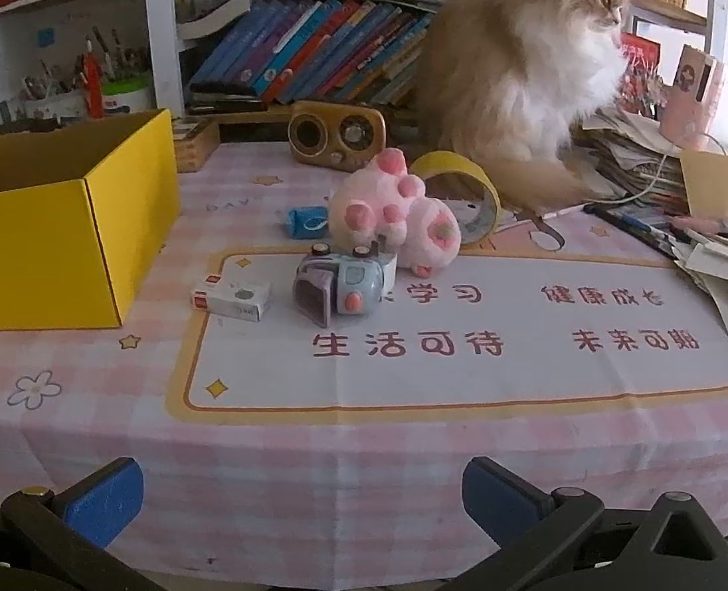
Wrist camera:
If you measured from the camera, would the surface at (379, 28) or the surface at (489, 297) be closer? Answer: the surface at (489, 297)
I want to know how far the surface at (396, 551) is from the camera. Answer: ~0.309 m
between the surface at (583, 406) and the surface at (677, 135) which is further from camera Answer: the surface at (677, 135)
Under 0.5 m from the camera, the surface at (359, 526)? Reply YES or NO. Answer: YES
